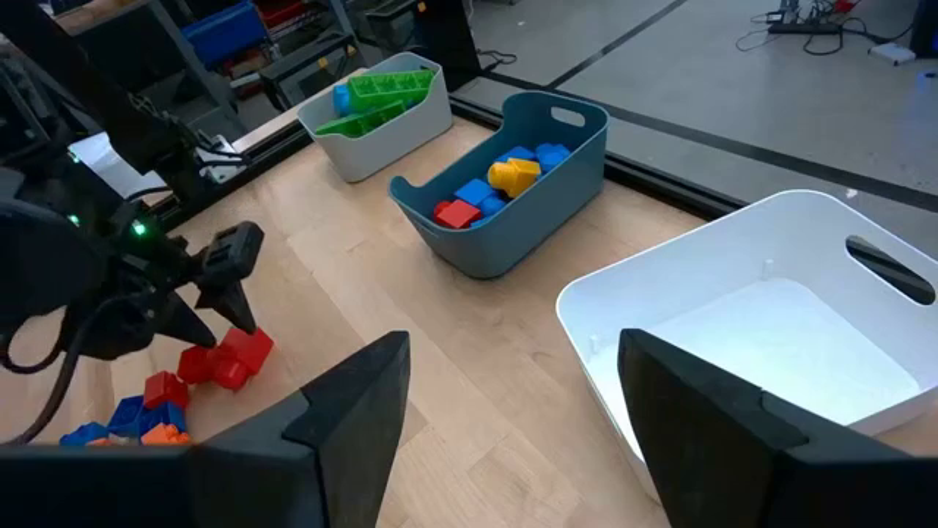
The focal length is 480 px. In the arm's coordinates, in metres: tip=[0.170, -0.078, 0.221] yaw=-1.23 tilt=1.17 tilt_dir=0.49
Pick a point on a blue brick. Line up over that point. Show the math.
Blue brick: at (525, 154)
Where the gripper would land: below the picture
Error right in the picture ≈ -0.018 m
Error up in the picture ≈ 0.397 m
Picture right, in the arm's axes = (cos(yaw), sin(yaw)) = (cos(-1.23), sin(-1.23)) = (0.334, -0.942)
Picture up, in the arm's axes = (-sin(yaw), cos(yaw)) = (0.942, 0.334)
Move = error right * picture right + error up * picture up = -0.018 * (0.334, -0.942) + 0.397 * (0.942, 0.334) = (0.368, 0.150) m
Goal = tip + move = (0.170, -0.078) + (0.368, 0.150) = (0.538, 0.072) m
Length of the move = sqrt(0.368^2 + 0.150^2) = 0.397 m
Already lined up (within 0.02 m)? 0.397 >= 0.02, so no
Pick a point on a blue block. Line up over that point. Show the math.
Blue block: at (477, 189)
Where the gripper would land: below the picture
Error right in the picture ≈ -0.072 m
Error up in the picture ≈ 0.344 m
Picture right, in the arm's axes = (cos(yaw), sin(yaw)) = (cos(-1.23), sin(-1.23)) = (0.334, -0.942)
Picture up, in the arm's axes = (-sin(yaw), cos(yaw)) = (0.942, 0.334)
Move = error right * picture right + error up * picture up = -0.072 * (0.334, -0.942) + 0.344 * (0.942, 0.334) = (0.300, 0.183) m
Goal = tip + move = (0.170, -0.078) + (0.300, 0.183) = (0.470, 0.105) m
Length of the move = sqrt(0.300^2 + 0.183^2) = 0.351 m
Already lined up (within 0.02 m)? 0.351 >= 0.02, so no
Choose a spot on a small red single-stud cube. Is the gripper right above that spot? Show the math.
Small red single-stud cube: at (164, 389)
Where the gripper would land: below the picture
Error right in the picture ≈ -0.367 m
Error up in the picture ≈ 0.157 m
Picture right, in the arm's axes = (cos(yaw), sin(yaw)) = (cos(-1.23), sin(-1.23)) = (0.334, -0.942)
Picture up, in the arm's axes = (-sin(yaw), cos(yaw)) = (0.942, 0.334)
Move = error right * picture right + error up * picture up = -0.367 * (0.334, -0.942) + 0.157 * (0.942, 0.334) = (0.025, 0.398) m
Goal = tip + move = (0.170, -0.078) + (0.025, 0.398) = (0.195, 0.320) m
Length of the move = sqrt(0.025^2 + 0.398^2) = 0.399 m
Lined up (within 0.02 m)? 0.399 >= 0.02, so no
